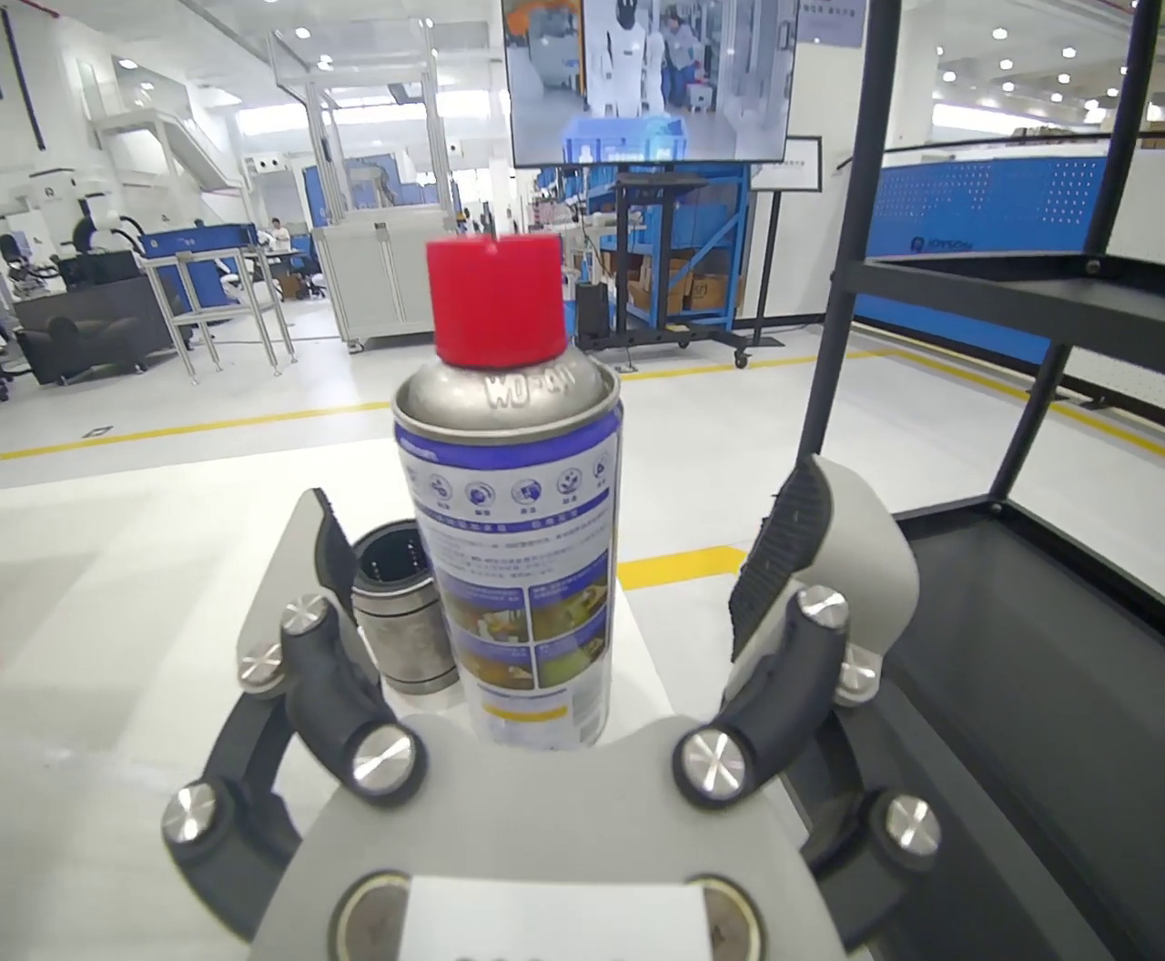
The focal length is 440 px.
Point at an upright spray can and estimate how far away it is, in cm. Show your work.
Position in the image: (512, 545)
Opposite edges: (411, 497), (619, 490)
Span in pixels = sqrt((619 - 411)^2 + (497 - 490)^2) = 208 px
Actual span: about 5.8 cm
Depth = focal length * actual span / span in pixels = 440 * 5.8 / 208 = 12.3 cm
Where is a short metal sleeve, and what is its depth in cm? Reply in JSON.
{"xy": [397, 617], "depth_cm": 18.1}
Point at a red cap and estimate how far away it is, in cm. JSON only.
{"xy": [498, 300], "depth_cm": 9.9}
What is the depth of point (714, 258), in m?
2.93
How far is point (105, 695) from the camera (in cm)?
20.4
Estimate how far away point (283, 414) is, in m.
2.24
